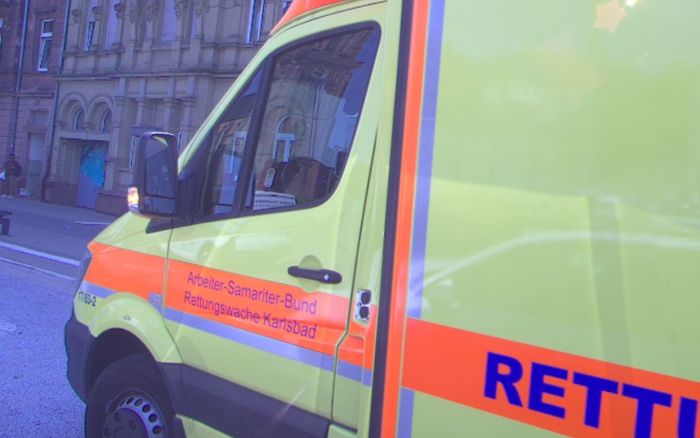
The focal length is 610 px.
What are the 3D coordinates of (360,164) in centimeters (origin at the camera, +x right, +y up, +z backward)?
(4, 18, -209)

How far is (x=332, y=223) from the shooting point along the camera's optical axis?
2.14 meters

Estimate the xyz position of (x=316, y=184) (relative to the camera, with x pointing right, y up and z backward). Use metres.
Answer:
(-0.12, 0.12, -2.20)

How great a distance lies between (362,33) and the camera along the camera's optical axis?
2091mm

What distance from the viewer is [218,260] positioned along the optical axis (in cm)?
249

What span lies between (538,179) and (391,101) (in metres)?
0.71

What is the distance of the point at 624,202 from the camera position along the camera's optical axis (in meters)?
1.19

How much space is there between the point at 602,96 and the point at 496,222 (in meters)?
0.49

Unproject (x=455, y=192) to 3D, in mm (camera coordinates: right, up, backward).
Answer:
(279, 68, -1591)

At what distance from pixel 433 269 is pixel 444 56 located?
0.58m

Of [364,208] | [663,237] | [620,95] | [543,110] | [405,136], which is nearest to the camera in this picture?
[663,237]

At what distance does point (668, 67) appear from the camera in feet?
3.84

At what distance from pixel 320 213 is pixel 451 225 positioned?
2.11ft

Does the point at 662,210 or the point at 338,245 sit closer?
the point at 662,210

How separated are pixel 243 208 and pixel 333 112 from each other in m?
0.62

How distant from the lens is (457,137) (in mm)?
1634

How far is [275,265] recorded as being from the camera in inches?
89.2

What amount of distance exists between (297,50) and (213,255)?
0.85 metres

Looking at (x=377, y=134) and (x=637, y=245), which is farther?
(x=377, y=134)

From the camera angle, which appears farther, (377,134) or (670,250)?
(377,134)

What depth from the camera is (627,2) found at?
1.21 meters

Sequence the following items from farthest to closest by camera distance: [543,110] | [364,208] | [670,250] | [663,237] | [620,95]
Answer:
[364,208] → [543,110] → [620,95] → [663,237] → [670,250]

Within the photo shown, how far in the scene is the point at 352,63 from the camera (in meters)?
1.98
